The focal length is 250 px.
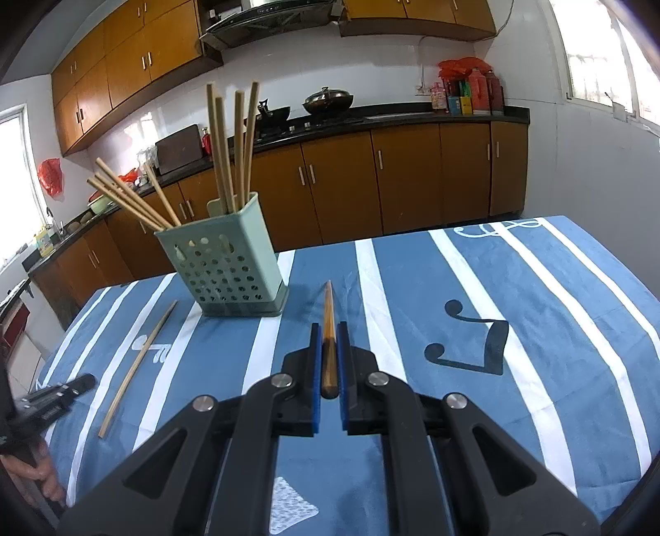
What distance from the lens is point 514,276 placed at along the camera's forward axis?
286 mm

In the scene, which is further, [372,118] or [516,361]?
[372,118]

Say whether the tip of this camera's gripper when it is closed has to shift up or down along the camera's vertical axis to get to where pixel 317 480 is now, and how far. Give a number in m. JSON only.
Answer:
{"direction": "down", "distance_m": 0.128}

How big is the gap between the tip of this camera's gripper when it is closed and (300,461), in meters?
0.127

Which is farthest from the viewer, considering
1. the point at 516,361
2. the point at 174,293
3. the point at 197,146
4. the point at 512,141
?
the point at 197,146

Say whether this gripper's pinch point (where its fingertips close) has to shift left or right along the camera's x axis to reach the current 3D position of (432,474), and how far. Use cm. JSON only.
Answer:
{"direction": "right", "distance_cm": 2.0}

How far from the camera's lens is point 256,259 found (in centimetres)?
26.8

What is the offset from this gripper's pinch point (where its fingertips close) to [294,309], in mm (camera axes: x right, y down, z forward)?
(-45, 16, 190)

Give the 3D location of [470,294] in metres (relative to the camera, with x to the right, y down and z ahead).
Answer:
(0.177, 0.032, 0.281)

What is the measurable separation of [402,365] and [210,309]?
0.850 feet

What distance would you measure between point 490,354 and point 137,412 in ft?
1.317

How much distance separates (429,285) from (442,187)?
4.372 ft

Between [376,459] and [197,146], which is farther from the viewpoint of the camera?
[197,146]

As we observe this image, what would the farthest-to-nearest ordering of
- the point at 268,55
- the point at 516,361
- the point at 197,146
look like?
the point at 197,146, the point at 268,55, the point at 516,361

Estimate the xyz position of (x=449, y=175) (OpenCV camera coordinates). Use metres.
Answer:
(0.737, -0.570, 1.355)

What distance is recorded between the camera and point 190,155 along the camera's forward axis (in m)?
1.606

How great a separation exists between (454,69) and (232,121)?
1710mm

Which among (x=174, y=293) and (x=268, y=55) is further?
(x=268, y=55)

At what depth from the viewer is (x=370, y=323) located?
27.8 centimetres

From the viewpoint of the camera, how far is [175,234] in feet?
0.807

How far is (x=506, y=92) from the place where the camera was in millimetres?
1183

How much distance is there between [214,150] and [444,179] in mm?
1502

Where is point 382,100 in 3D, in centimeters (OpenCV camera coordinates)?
(39.9, -125.5, 156.3)

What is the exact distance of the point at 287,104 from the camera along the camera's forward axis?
60.78 inches

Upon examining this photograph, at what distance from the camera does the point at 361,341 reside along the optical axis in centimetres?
26.0

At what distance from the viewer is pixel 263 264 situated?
0.281 m

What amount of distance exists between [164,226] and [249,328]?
164 millimetres
